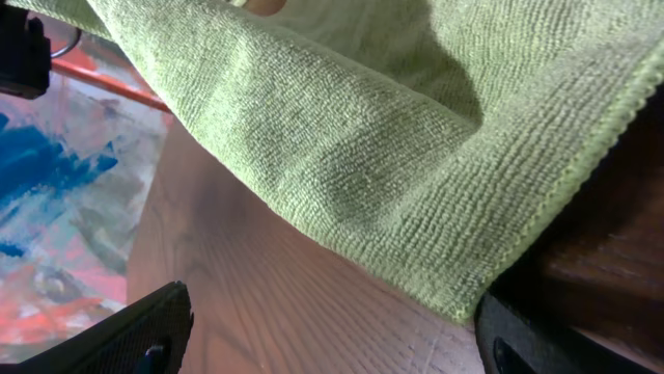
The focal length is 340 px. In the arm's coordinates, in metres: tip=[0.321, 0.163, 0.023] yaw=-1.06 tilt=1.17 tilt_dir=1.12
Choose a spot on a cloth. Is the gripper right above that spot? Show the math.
Cloth: pixel (416, 119)
Spot straight below the gripper: (421, 314)
Offset right in the picture ≈ 0.025 m
Offset up in the picture ≈ 0.057 m
Picture right, in the arm's axes = (cos(yaw), sin(yaw)) = (cos(-1.06), sin(-1.06)) = (0.489, -0.872)
Picture up, in the arm's axes = (-sin(yaw), cos(yaw)) = (0.872, 0.489)
Move = offset right · picture right + offset up · picture up = 0.025 · (0.489, -0.872) + 0.057 · (0.872, 0.489) = (0.062, 0.006) m
New position = tip + move = (0.321, 0.163) + (0.062, 0.006) = (0.383, 0.169) m
Distance to move = √(0.062² + 0.006²) = 0.062 m
Lined up (within 0.02 m)? 0.062 ≥ 0.02, so no
